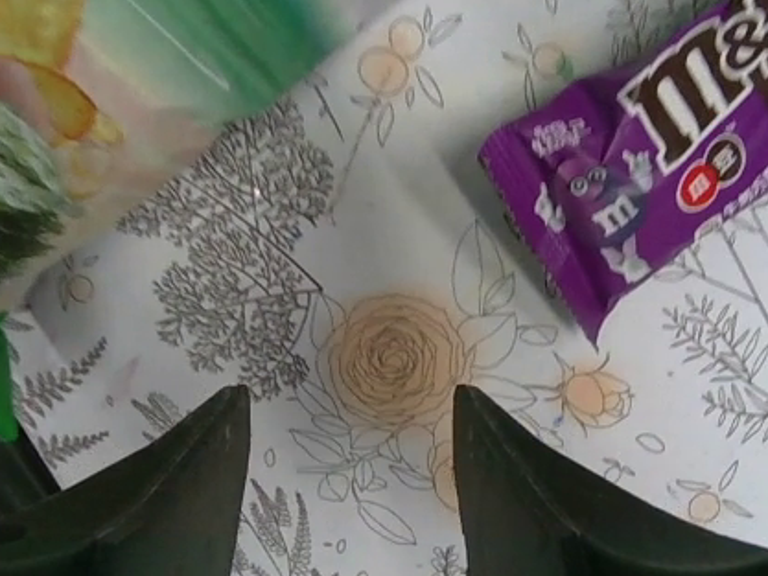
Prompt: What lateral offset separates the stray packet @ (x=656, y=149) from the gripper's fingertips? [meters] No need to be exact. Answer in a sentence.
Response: The left/right gap between the gripper fingers and the stray packet @ (x=656, y=149) measures 0.07 meters right.

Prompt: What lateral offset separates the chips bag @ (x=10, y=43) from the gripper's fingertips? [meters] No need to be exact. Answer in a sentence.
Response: The left/right gap between the gripper fingers and the chips bag @ (x=10, y=43) measures 0.05 meters left.

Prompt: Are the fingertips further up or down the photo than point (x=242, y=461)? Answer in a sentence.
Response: In the photo, the fingertips appear further up.

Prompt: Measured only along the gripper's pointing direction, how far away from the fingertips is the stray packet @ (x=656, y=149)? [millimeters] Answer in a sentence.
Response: For the fingertips to be even with the stray packet @ (x=656, y=149), the arm must advance 51 millimeters.

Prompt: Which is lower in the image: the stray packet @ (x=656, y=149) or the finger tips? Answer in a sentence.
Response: In the image, the finger tips appear lower than the stray packet @ (x=656, y=149).

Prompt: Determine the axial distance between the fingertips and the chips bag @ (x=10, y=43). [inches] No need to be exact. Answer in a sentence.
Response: The forward distance from the fingertips along the gripper's axis to the chips bag @ (x=10, y=43) is 1 inch.

